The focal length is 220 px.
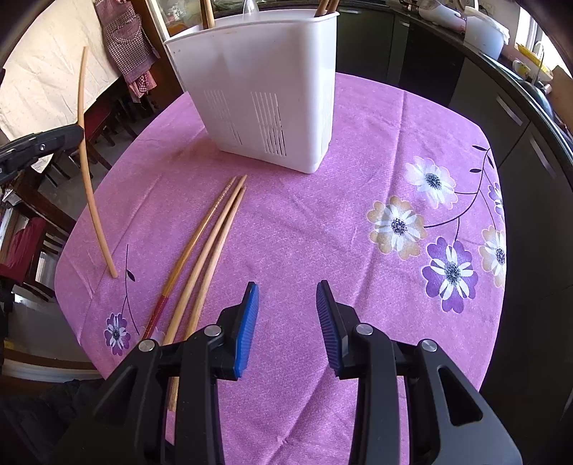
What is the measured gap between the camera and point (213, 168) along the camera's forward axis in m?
0.243

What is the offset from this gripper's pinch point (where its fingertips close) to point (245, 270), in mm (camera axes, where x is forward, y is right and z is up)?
(59, -35, 6)

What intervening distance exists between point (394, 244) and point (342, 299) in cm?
6.9

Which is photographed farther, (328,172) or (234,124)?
(328,172)

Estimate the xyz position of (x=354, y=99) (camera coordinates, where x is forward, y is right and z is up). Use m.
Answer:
(0.279, 0.107, 0.209)

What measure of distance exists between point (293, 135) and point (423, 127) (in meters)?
0.216

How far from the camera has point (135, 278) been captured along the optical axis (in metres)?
0.196

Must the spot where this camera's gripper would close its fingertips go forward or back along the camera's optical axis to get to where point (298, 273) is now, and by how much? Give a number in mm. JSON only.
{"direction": "forward", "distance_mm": 53}

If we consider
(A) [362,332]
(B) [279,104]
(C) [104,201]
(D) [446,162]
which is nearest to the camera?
(A) [362,332]

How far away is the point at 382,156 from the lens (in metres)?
0.224

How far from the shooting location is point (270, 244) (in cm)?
19.6

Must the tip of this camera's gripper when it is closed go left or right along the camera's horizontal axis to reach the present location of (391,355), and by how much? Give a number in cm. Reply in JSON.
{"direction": "right", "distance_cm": 3.6}

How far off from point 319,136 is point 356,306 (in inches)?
5.77

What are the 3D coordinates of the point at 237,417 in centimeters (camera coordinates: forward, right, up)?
(13.5, -3.9, -15.1)

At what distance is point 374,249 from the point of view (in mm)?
183

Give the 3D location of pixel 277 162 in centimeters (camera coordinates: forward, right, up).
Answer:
(22.4, -0.7, 7.8)

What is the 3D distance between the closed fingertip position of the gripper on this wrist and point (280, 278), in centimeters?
5.3

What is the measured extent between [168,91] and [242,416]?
1.502 metres

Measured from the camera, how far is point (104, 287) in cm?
19.5

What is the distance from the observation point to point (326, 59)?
4.57 inches

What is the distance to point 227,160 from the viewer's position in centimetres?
24.5

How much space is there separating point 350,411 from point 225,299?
0.474 ft

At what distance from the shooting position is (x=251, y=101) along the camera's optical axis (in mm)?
157

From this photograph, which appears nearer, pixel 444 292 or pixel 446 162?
pixel 444 292

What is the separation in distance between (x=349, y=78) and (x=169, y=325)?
17.79 inches

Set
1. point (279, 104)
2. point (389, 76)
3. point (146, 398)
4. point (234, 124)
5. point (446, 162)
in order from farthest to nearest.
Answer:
1. point (389, 76)
2. point (446, 162)
3. point (234, 124)
4. point (279, 104)
5. point (146, 398)
